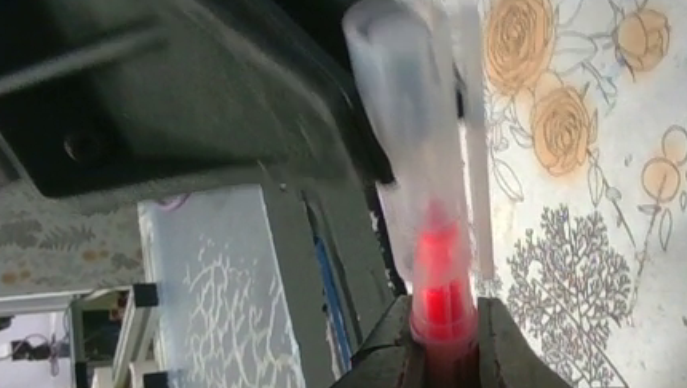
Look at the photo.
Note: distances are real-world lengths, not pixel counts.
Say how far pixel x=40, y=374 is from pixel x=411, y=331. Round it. Around 137 inches.
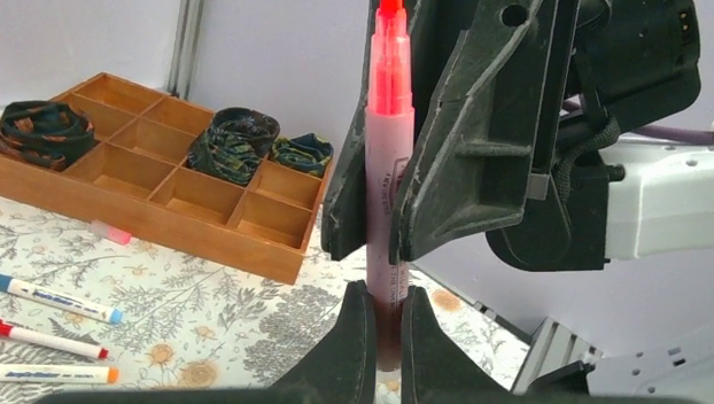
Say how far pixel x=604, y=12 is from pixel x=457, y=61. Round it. Around 5 inches.
